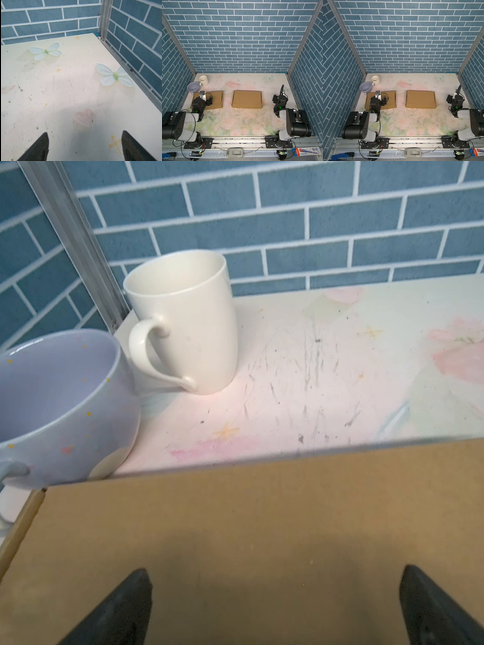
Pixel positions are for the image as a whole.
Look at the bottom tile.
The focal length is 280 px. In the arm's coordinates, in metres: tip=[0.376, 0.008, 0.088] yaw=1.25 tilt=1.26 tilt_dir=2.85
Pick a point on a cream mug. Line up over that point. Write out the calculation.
Cream mug: pixel (185, 321)
Going straight down, the gripper lands at: (276, 604)
Offset right in the image ≈ -0.063 m
Offset up in the image ≈ 0.169 m
Image right, in the arm's axes = (cos(yaw), sin(yaw)) = (cos(1.25), sin(1.25)) = (0.315, 0.949)
Image up, in the arm's axes = (-sin(yaw), cos(yaw)) = (-0.949, 0.315)
Move = offset right × image right + offset up × image up = -0.063 × (0.315, 0.949) + 0.169 × (-0.949, 0.315) = (-0.180, -0.007) m
New position = tip + move = (0.376, 0.008) + (-0.180, -0.007) = (0.196, 0.001) m
Length of the move = √((-0.180)² + (-0.007)²) = 0.180 m
Lined up to begin with (within 0.02 m)? 0.180 ≥ 0.02, so no
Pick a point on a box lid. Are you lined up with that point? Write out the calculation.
Box lid: pixel (316, 510)
Going straight down, the gripper lands at: (276, 604)
Offset right in the image ≈ 0.020 m
Offset up in the image ≈ 0.035 m
Image right, in the arm's axes = (cos(yaw), sin(yaw)) = (cos(1.25), sin(1.25)) = (0.315, 0.949)
Image up, in the arm's axes = (-sin(yaw), cos(yaw)) = (-0.949, 0.315)
Move = offset right × image right + offset up × image up = 0.020 × (0.315, 0.949) + 0.035 × (-0.949, 0.315) = (-0.027, 0.030) m
New position = tip + move = (0.376, 0.008) + (-0.027, 0.030) = (0.349, 0.038) m
Length of the move = √((-0.027)² + 0.030²) = 0.040 m
Lined up (within 0.02 m)? 0.040 ≥ 0.02, so no
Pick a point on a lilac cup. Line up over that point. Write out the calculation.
Lilac cup: pixel (30, 409)
Going straight down, the gripper lands at: (276, 604)
Offset right in the image ≈ -0.203 m
Offset up in the image ≈ 0.143 m
Image right, in the arm's axes = (cos(yaw), sin(yaw)) = (cos(1.25), sin(1.25)) = (0.315, 0.949)
Image up, in the arm's axes = (-sin(yaw), cos(yaw)) = (-0.949, 0.315)
Move = offset right × image right + offset up × image up = -0.203 × (0.315, 0.949) + 0.143 × (-0.949, 0.315) = (-0.200, -0.148) m
New position = tip + move = (0.376, 0.008) + (-0.200, -0.148) = (0.176, -0.140) m
Length of the move = √((-0.200)² + (-0.148)²) = 0.249 m
Lined up to begin with (within 0.02 m)? 0.249 ≥ 0.02, so no
